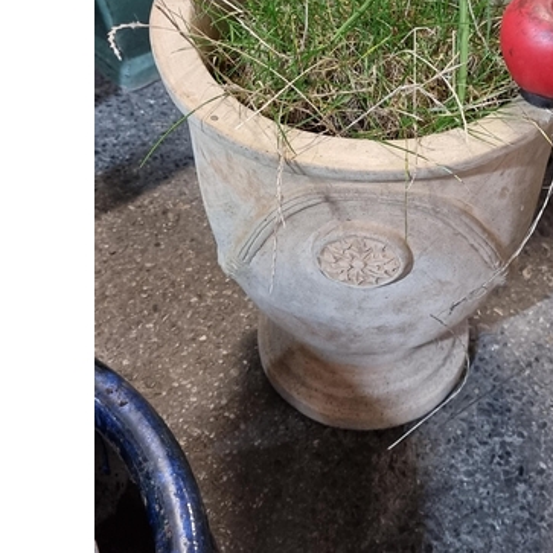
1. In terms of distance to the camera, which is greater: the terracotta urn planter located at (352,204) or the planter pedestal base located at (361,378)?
The planter pedestal base
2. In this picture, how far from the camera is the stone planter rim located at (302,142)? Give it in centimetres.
106.5 cm
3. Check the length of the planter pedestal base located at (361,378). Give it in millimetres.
205 mm
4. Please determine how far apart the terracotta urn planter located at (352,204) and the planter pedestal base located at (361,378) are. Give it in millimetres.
371 mm
